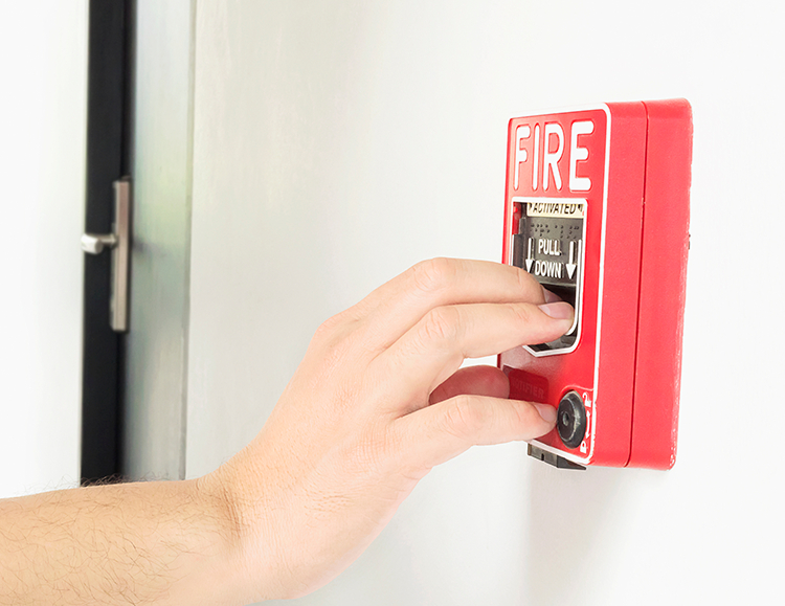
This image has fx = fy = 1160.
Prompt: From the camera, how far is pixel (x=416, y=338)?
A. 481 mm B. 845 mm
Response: A.

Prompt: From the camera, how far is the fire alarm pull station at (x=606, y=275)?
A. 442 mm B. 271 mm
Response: A.

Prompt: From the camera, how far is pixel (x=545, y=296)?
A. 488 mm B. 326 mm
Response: A.

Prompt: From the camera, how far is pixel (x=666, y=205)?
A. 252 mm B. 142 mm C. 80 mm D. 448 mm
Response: D.

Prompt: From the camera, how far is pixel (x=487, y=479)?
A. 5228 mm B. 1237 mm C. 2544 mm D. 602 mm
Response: D.

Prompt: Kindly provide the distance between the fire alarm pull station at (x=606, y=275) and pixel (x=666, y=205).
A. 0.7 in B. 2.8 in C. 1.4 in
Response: C.

